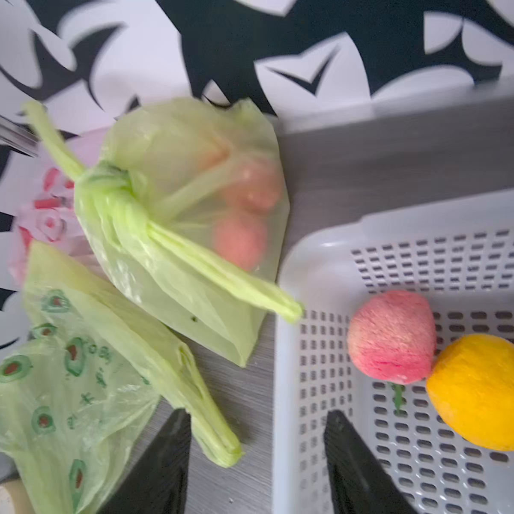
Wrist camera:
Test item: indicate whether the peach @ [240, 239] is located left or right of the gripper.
Confirmed: left.
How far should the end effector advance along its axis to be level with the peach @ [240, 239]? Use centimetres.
20.7 centimetres more.
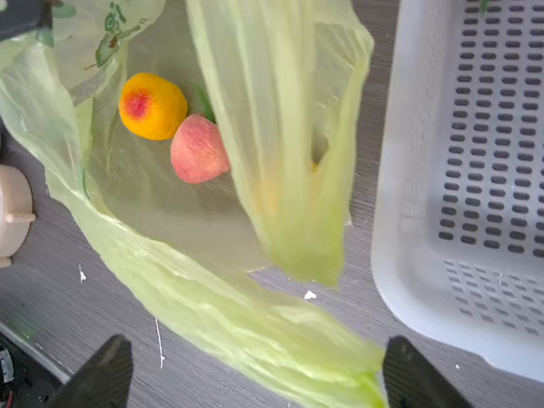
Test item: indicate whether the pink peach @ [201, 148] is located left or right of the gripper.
Confirmed: left.
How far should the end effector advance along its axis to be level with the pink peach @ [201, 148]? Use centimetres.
19.8 centimetres more.
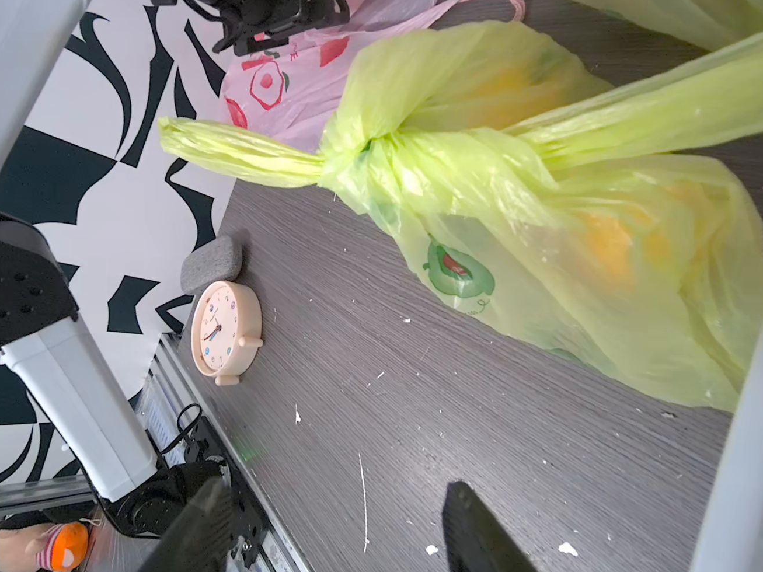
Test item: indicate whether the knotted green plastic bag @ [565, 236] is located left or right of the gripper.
Confirmed: right.
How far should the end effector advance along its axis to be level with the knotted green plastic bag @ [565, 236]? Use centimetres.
8.3 centimetres more.
